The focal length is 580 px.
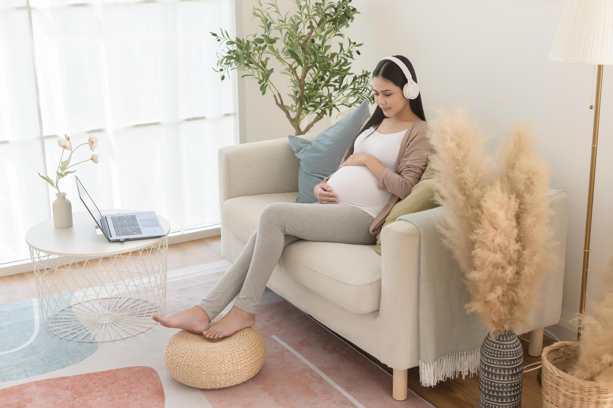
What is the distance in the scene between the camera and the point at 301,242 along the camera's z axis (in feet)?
7.55

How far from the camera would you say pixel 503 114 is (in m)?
2.56

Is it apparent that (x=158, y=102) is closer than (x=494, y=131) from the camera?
No

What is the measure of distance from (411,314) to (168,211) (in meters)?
2.11

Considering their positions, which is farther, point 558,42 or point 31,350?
point 31,350

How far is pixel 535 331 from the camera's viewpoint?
2332mm

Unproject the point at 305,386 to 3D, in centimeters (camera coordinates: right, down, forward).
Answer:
(0, 68, 215)

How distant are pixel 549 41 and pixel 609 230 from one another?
782mm

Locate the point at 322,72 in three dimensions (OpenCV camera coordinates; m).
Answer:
(0.09, -0.74, 3.25)

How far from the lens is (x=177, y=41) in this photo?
3422mm

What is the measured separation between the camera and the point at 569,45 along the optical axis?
5.87 ft

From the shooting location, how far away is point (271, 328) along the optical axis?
102 inches

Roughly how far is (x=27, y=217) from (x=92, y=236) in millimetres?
927

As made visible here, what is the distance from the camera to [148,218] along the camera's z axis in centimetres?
266

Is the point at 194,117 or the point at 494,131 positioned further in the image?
the point at 194,117

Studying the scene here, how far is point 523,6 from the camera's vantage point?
239 centimetres

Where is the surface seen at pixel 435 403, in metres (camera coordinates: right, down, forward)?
(0.46, 0.71, 2.05)

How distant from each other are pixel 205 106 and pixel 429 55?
1448 mm

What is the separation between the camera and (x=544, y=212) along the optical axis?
169 centimetres

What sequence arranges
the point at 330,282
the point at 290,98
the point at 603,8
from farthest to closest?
the point at 290,98
the point at 330,282
the point at 603,8

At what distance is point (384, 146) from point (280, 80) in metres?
1.57

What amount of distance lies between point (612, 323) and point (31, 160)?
9.34ft

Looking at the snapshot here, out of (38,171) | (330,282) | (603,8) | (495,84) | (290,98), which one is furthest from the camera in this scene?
(290,98)
